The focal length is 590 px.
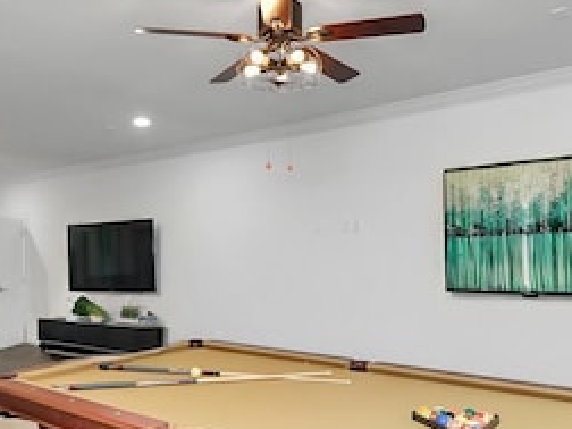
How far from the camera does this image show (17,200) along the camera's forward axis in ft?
30.1

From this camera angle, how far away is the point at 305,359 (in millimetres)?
3268

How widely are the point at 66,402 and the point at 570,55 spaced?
3567 mm

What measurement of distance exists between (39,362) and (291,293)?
12.7 feet

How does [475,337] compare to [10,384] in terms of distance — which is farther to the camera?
[475,337]

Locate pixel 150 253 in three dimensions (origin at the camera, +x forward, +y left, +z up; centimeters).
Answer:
(701, 164, -50)

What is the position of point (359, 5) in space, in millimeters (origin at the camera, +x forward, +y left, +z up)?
(3038, -355, 1009)

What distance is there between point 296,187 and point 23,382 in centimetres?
347

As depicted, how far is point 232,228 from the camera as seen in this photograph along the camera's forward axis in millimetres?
6265

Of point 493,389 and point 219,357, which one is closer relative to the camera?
point 493,389

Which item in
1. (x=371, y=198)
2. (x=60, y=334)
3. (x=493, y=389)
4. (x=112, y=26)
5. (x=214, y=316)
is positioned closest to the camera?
(x=493, y=389)

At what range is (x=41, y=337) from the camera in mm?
7914

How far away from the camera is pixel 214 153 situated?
6.50 metres

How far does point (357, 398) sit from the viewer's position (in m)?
2.48

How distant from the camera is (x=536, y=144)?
429 cm

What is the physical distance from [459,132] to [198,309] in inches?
137

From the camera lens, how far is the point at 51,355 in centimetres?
772

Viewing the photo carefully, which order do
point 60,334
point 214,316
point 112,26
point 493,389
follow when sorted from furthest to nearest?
point 60,334
point 214,316
point 112,26
point 493,389

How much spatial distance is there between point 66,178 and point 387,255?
5.23 meters

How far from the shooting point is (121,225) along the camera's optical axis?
289 inches

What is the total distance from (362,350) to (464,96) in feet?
7.29

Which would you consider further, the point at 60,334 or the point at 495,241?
the point at 60,334

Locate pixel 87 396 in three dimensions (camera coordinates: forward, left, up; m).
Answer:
(2.50, 0.88, -0.81)
